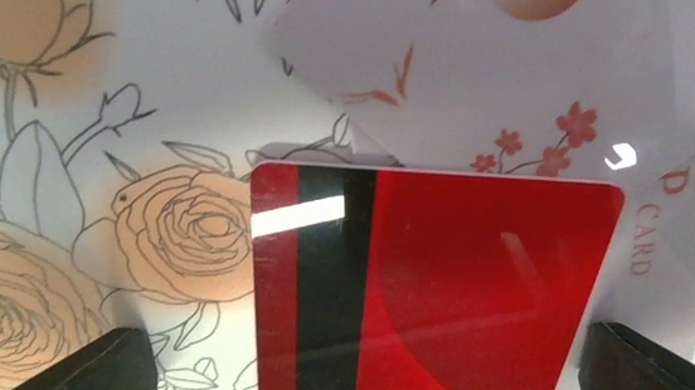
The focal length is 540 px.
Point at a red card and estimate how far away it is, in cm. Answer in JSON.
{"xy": [424, 288], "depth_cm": 8.7}
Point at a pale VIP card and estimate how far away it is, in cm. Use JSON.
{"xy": [480, 24], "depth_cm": 6.8}
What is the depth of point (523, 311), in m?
0.090
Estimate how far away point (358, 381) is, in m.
0.098
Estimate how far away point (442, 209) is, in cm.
8.0
